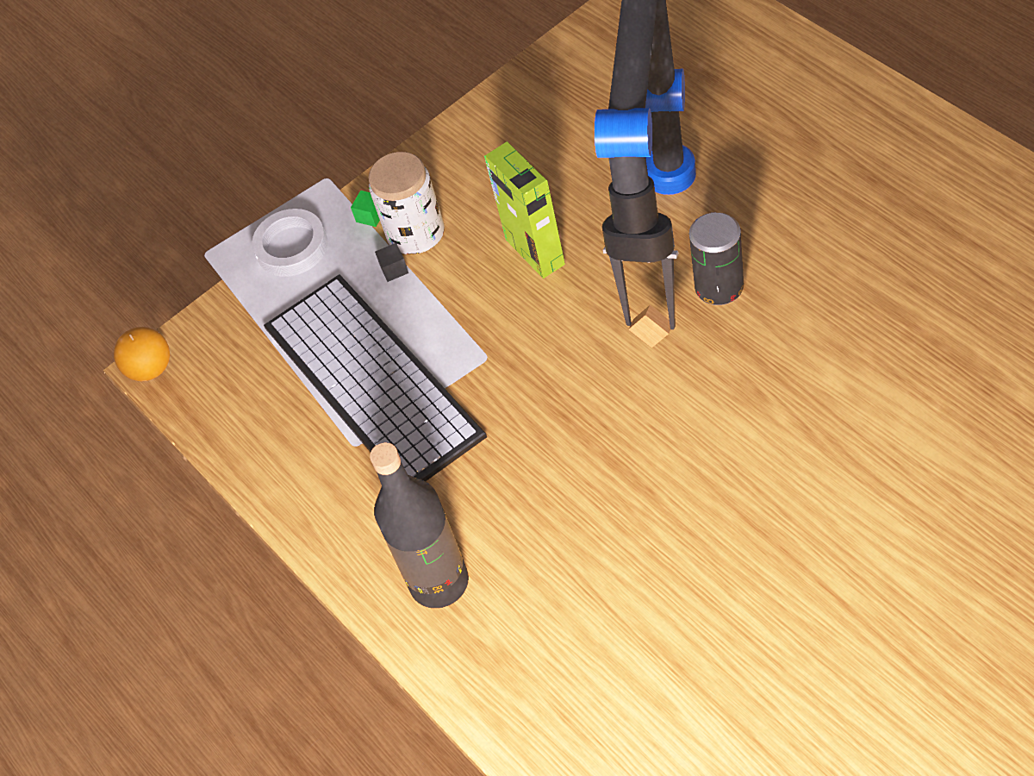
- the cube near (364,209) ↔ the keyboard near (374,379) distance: 0.9 feet
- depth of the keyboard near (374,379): 6.9 feet
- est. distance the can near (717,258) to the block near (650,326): 0.4 feet
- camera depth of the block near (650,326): 6.5 feet
